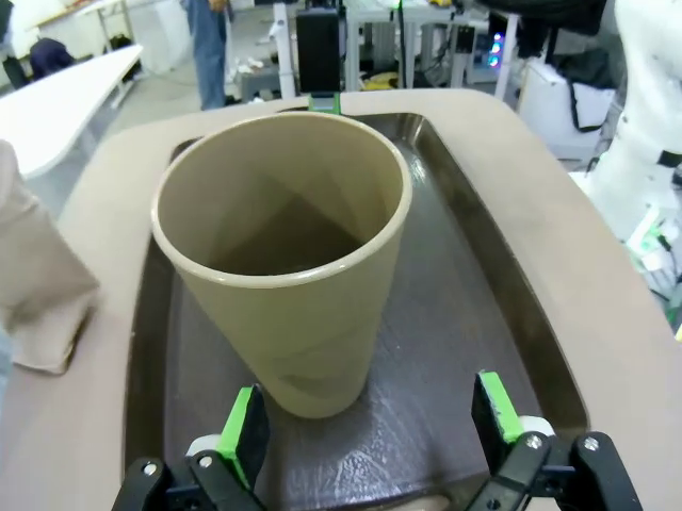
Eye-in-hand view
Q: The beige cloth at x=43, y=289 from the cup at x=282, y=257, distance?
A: Approx. 211 mm.
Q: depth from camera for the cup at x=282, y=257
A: Approx. 208 mm.
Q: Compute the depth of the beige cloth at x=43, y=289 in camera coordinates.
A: Approx. 244 mm.
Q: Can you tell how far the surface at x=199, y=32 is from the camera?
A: Approx. 1592 mm.
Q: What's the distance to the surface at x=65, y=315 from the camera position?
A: Approx. 260 mm.
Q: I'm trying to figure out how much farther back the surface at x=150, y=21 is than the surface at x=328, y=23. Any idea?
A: Approx. 2339 mm.
